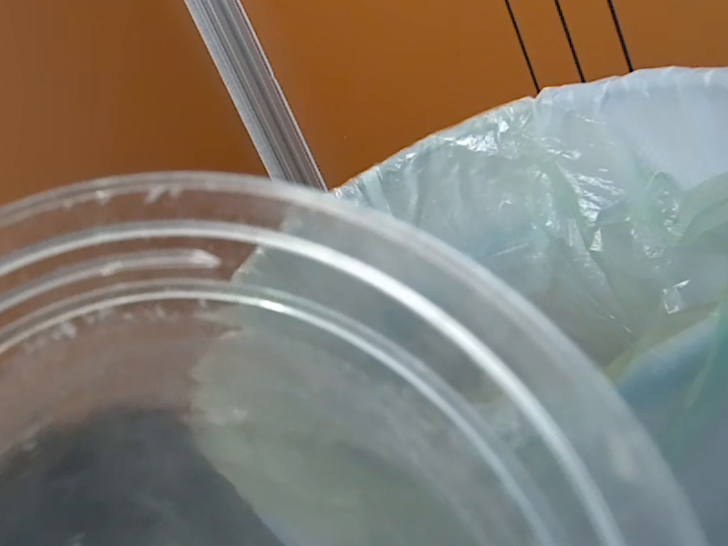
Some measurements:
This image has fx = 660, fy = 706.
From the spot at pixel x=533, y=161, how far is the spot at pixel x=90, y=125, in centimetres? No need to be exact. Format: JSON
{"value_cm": 49}
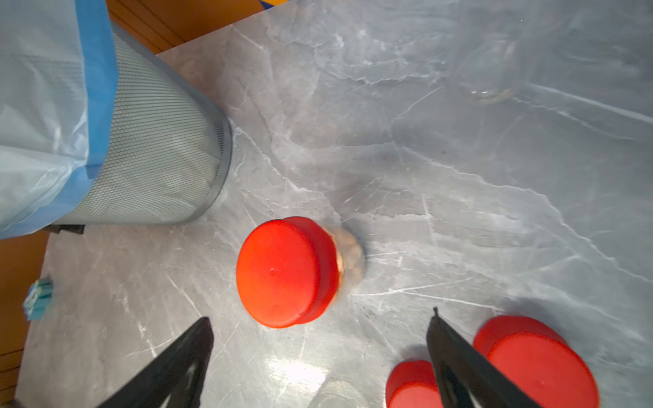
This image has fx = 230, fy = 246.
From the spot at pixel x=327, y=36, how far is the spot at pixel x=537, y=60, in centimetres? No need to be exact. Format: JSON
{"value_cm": 25}
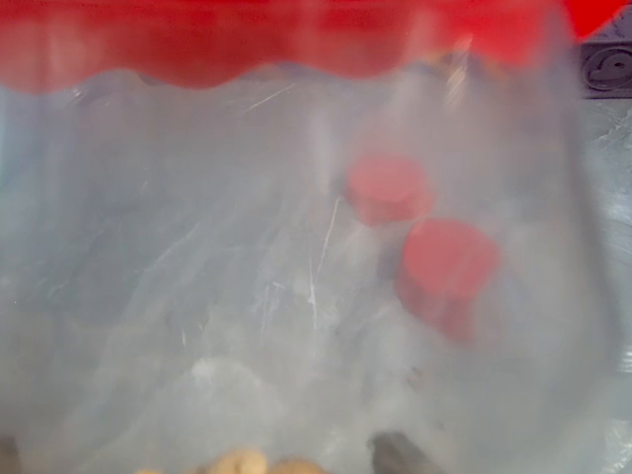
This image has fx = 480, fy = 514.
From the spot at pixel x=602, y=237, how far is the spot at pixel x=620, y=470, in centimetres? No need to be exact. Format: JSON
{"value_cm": 15}
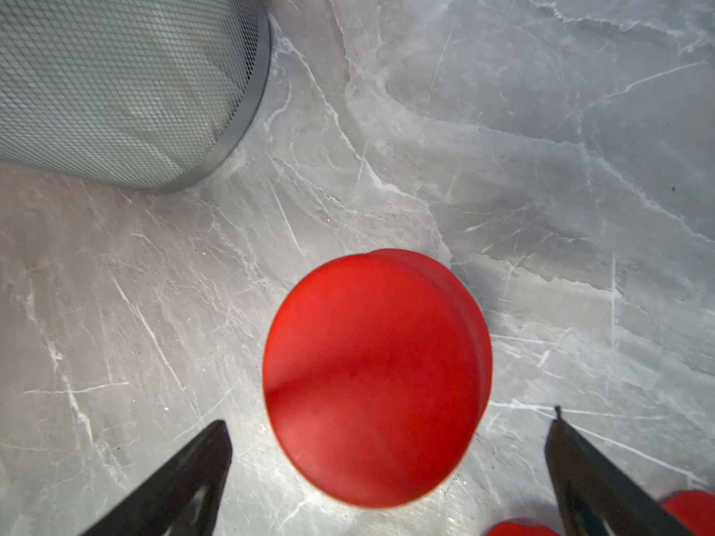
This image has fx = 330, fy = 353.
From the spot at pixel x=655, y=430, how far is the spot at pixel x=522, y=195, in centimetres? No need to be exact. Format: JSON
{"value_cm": 14}
